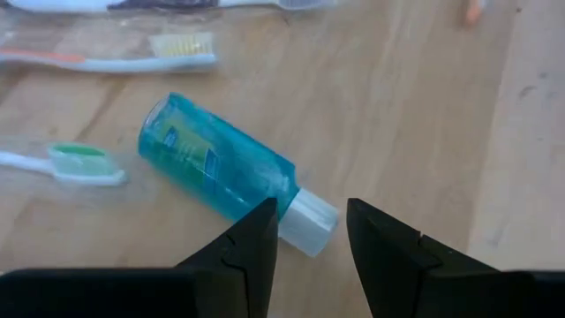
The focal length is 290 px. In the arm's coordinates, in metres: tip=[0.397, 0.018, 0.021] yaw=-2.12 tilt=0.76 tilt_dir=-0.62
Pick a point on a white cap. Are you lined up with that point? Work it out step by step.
White cap: at (311, 222)
Going straight down, the gripper lands at: (309, 212)
Gap right in the picture ≈ 0.001 m
Gap up in the picture ≈ -0.003 m
Picture right, in the arm's axes = (cos(yaw), sin(yaw)) = (cos(-2.12), sin(-2.12)) = (-0.522, -0.853)
Picture up, in the arm's axes = (-sin(yaw), cos(yaw)) = (0.853, -0.522)
Move = gap right × picture right + gap up × picture up = 0.001 × (-0.522, -0.853) + (-0.003) × (0.853, -0.522) = (-0.003, 0.001) m
Target = tip + move = (0.397, 0.018) + (-0.003, 0.001) = (0.394, 0.019) m
Distance to move = √((-0.003)² + 0.001²) = 0.003 m
Lined up (within 0.02 m)? 0.003 < 0.02, so yes
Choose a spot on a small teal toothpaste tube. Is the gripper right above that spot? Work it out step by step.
Small teal toothpaste tube: at (213, 168)
Going straight down, the gripper lands at: (309, 212)
Gap right in the picture ≈ -0.039 m
Gap up in the picture ≈ 0.018 m
Picture right, in the arm's axes = (cos(yaw), sin(yaw)) = (cos(-2.12), sin(-2.12)) = (-0.522, -0.853)
Picture up, in the arm's axes = (-sin(yaw), cos(yaw)) = (0.853, -0.522)
Move = gap right × picture right + gap up × picture up = -0.039 × (-0.522, -0.853) + 0.018 × (0.853, -0.522) = (0.036, 0.024) m
Target = tip + move = (0.397, 0.018) + (0.036, 0.024) = (0.433, 0.042) m
Distance to move = √(0.036² + 0.024²) = 0.043 m
Lined up (within 0.02 m)? 0.043 ≥ 0.02, so no
